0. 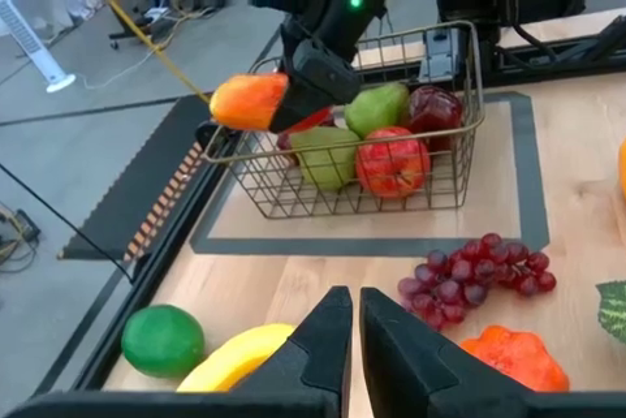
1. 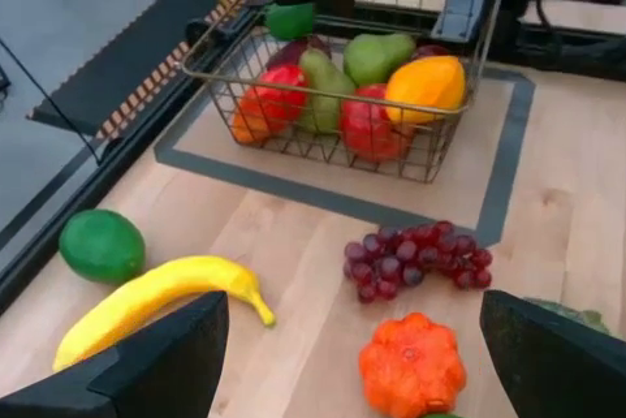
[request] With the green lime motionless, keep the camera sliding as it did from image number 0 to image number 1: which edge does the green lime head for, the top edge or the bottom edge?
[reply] The top edge
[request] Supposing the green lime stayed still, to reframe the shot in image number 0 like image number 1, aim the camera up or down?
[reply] Down
